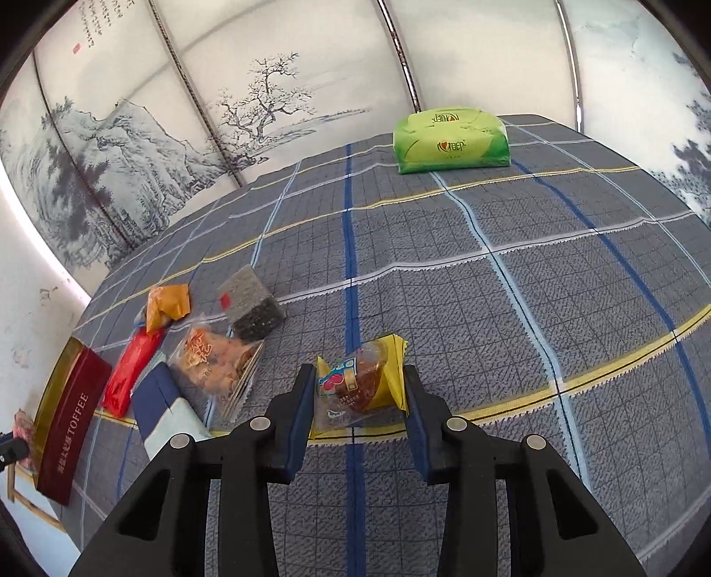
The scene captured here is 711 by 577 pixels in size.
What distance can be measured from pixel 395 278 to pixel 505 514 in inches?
6.19

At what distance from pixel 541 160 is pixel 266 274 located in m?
0.346

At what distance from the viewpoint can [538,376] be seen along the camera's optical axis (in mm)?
110

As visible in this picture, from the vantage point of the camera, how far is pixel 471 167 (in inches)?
10.61

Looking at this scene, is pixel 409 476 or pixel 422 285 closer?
pixel 409 476

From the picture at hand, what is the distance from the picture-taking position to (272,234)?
11.74 inches

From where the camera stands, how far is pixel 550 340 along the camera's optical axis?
11.9 centimetres

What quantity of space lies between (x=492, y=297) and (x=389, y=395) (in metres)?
0.092

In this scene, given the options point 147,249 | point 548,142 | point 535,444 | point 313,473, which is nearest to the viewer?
point 535,444

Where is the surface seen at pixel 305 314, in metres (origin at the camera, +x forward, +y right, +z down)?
(0.193, -0.036, 0.010)

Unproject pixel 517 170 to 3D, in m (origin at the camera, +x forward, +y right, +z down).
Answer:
(0.243, 0.182, -0.147)

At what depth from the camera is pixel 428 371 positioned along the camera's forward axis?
13.4 cm

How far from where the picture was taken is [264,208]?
373 millimetres

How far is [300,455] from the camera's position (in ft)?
0.250

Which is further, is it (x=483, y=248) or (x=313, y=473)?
(x=483, y=248)

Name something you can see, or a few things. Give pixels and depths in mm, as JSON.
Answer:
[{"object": "green tissue pack", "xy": [451, 140], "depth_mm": 251}, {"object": "plaid tablecloth", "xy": [511, 302], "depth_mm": 145}]

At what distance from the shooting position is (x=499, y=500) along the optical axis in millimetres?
81

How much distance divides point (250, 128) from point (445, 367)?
69.3 cm
